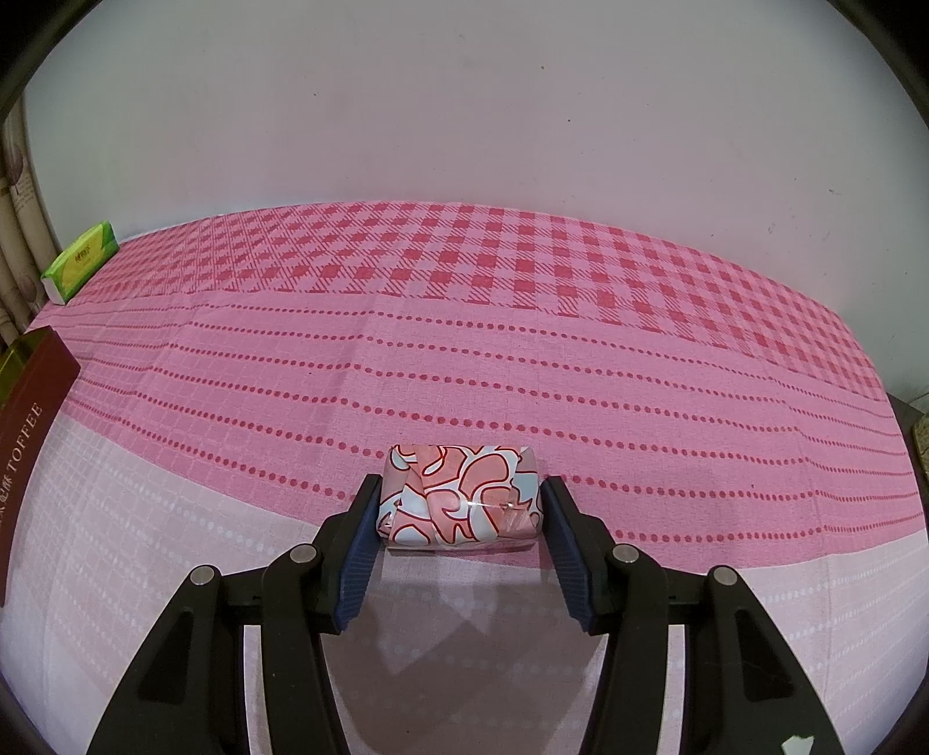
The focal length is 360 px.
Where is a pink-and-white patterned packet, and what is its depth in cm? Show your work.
Position in the image: (458, 493)
Endpoints: (380, 497), (540, 499)
Size in the image = sqrt((540 - 380)**2 + (499 - 497)**2) = 160 px
Real size ~ 4.8 cm
Depth = focal length * real size / size in the image = 360 * 4.8 / 160 = 10.8 cm
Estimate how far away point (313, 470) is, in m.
0.130
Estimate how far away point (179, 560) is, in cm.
10.0
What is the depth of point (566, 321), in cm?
18.6
